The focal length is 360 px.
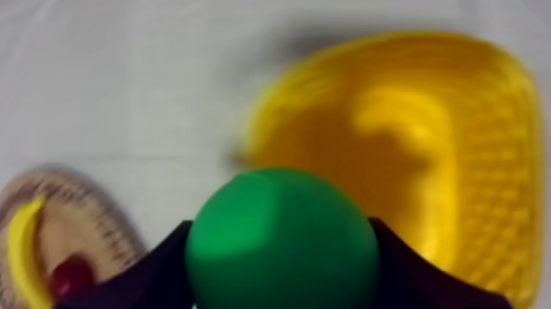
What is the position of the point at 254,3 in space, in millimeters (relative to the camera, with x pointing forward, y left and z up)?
(311, 21, 139)

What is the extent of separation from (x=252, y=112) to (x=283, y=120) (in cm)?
8.3

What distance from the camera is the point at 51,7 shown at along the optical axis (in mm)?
356

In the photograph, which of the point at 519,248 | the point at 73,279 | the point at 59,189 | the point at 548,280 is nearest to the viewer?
the point at 519,248

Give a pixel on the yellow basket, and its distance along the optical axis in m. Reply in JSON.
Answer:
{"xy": [475, 141], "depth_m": 0.250}

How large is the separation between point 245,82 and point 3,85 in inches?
13.54

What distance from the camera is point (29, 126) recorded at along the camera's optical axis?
0.364 metres

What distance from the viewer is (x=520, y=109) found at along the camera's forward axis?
0.191 metres

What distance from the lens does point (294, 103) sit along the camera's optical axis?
0.772ft

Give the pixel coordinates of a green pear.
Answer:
(281, 247)

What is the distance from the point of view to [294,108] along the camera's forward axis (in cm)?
24.3

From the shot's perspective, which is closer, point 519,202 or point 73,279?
point 519,202

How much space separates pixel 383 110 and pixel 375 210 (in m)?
0.084

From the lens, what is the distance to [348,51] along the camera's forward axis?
197mm

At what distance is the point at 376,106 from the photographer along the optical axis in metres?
0.290

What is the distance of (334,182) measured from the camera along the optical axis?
297 mm

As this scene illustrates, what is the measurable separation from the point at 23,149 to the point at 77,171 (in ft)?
0.331

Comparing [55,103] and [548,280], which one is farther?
[55,103]

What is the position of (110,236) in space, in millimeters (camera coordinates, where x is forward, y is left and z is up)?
(331, 168, -83)
